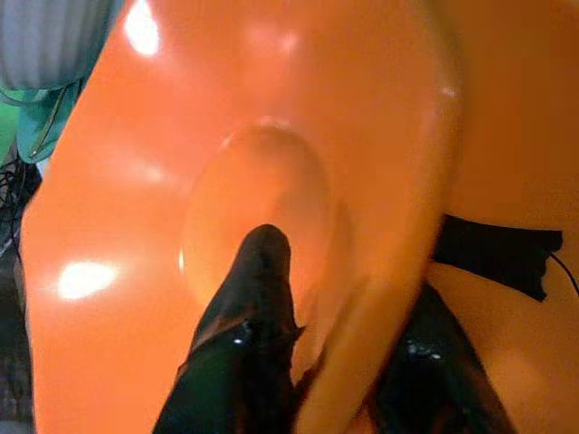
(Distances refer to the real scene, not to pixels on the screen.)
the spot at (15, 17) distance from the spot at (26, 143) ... 7.6 inches
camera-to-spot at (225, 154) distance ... 6.2 inches
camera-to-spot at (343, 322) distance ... 2.4 inches
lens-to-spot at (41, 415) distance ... 6.0 inches
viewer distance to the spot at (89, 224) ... 6.8 inches
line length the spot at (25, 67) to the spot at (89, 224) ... 4.9 inches
